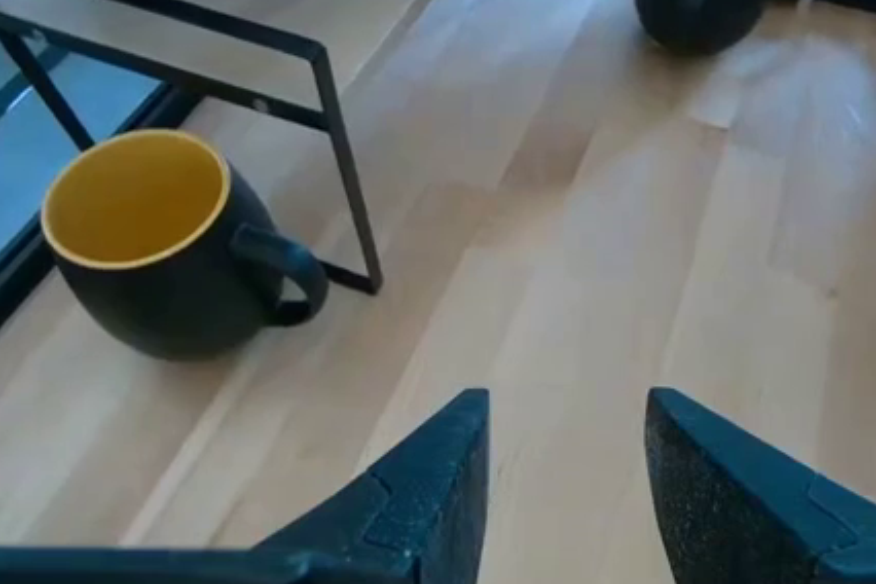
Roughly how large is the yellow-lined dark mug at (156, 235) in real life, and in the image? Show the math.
Physical size ≈ 12.2 cm
Endpoints: (83, 155), (249, 337)
Size in the image = sqrt((249 - 83)^2 + (337 - 155)^2) = 246 px
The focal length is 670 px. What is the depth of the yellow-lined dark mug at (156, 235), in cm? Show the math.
Depth = focal length * physical size / size in the image = 670 * 12.2 / 246 = 33.2 cm
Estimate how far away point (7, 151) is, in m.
1.579
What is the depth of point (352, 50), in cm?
31.1
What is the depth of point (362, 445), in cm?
36.5
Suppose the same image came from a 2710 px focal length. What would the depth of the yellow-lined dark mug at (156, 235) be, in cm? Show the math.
Depth = focal length * physical size / size in the image = 2710 * 12.2 / 246 = 134.4 cm
